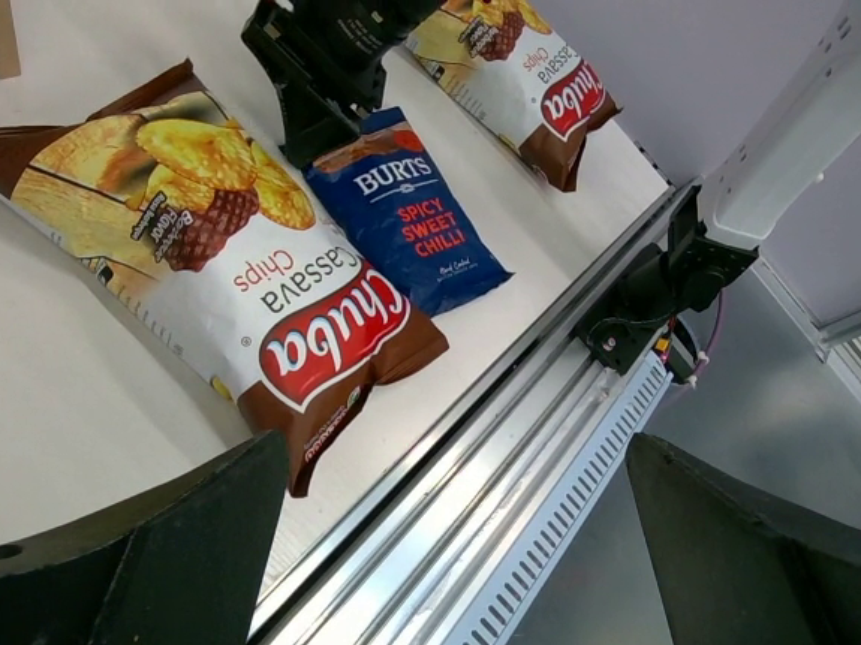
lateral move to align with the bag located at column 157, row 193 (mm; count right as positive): -174
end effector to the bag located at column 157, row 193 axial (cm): 20.2
